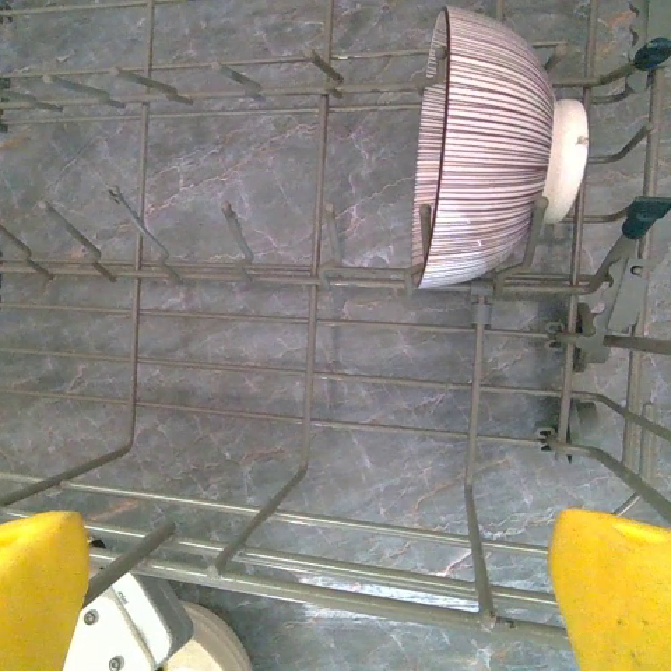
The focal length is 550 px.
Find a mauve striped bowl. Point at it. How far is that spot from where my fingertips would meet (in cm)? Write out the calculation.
Where the fingertips would meet: at (318, 536), depth ~ 9.3 cm
Mauve striped bowl: at (485, 154), depth ~ 18.0 cm
Forward = object depth - fingertip depth = 18.0 - 9.3 = 8.7 cm
Right of the fingertips ~ 5.6 cm
Down from the fingertips ~ -9.3 cm
Total distance = sqrt(forward**2 + right**2 + down**2) = sqrt(8.7**2 + 5.6**2 + (-9.3)**2) = 13.9 cm
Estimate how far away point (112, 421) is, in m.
0.367
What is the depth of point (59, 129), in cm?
37.5
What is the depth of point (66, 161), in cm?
37.3
